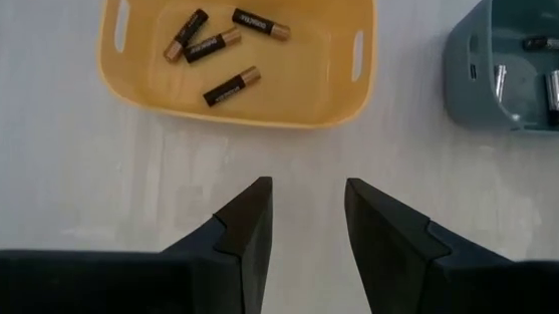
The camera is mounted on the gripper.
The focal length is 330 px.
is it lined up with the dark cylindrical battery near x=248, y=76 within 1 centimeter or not nope
